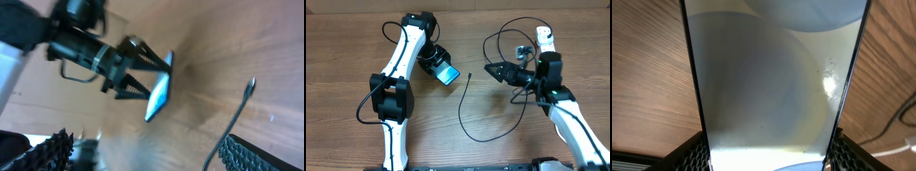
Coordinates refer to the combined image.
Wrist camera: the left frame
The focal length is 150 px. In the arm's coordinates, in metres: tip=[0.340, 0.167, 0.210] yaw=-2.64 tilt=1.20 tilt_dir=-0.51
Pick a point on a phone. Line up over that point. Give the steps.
Phone: at (159, 92)
Going straight down, the gripper lands at: (279, 154)
Gap right in the picture: about -0.106 m
Gap up in the picture: about 0.098 m
Picture right, in the arm's axes = (cos(yaw), sin(yaw)) = (cos(-2.64), sin(-2.64)) = (-0.877, -0.481)
Picture up, in the arm's axes = (-sin(yaw), cos(yaw)) = (0.481, -0.877)
Move = gap right * picture right + gap up * picture up = -0.106 * (-0.877, -0.481) + 0.098 * (0.481, -0.877) = (0.140, -0.035) m
Goal = tip + move = (0.340, 0.167) + (0.140, -0.035) = (0.480, 0.132) m
Distance to move = sqrt(0.140^2 + (-0.035)^2) = 0.144 m
Lined up already (within 0.02 m)? 0.144 >= 0.02, so no
